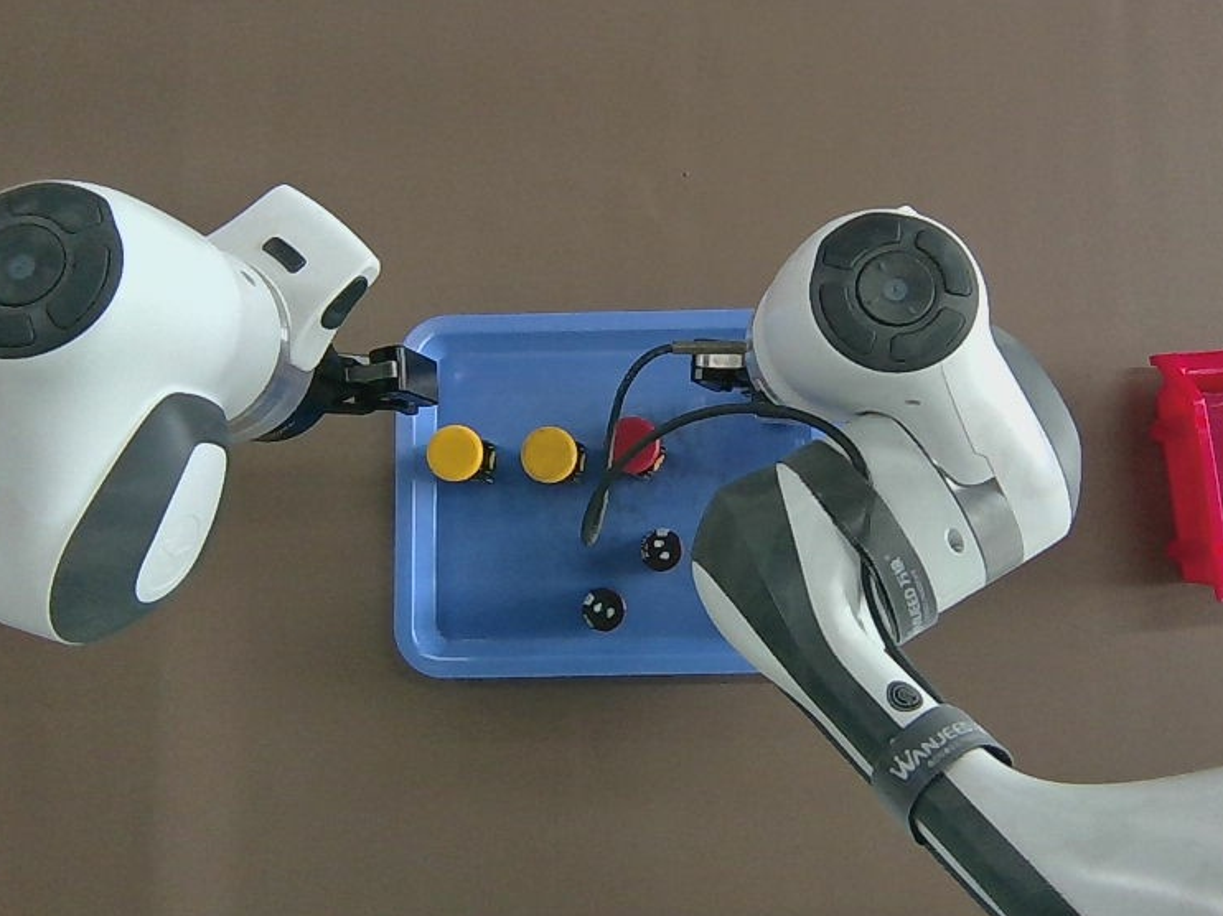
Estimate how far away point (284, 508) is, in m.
0.85
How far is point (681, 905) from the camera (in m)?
0.82
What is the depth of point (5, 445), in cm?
41.4
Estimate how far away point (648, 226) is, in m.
0.88
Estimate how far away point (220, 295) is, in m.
0.45
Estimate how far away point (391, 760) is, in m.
0.83
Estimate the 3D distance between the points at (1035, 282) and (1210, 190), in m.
0.16
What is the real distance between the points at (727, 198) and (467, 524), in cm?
32.0
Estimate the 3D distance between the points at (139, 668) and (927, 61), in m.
0.75
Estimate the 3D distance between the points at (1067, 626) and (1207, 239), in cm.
31.9
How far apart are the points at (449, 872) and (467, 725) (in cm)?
10.3
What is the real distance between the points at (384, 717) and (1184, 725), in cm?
59.1
